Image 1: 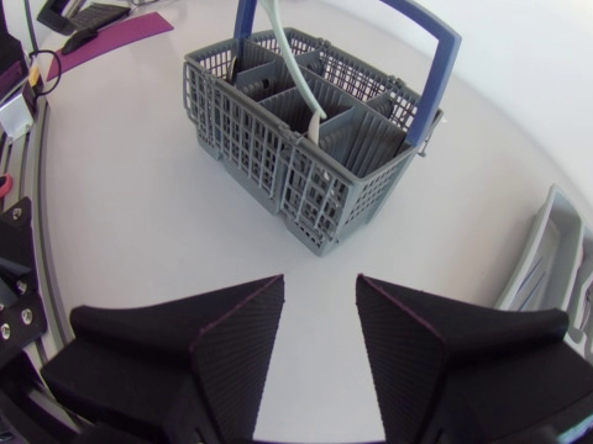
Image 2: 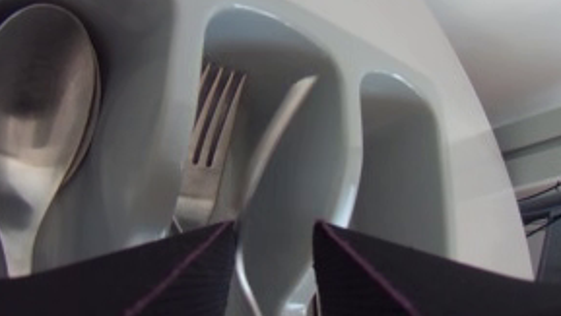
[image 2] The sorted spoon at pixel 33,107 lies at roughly 11.4cm from the camera.
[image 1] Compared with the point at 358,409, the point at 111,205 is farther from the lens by 7.1cm.
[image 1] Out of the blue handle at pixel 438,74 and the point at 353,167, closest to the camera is the blue handle at pixel 438,74.
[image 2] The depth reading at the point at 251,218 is 16.5cm.
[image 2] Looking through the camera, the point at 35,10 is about 10.9cm away.
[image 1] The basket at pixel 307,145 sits 17.2cm from the camera.
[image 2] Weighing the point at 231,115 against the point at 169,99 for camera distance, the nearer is the point at 169,99.
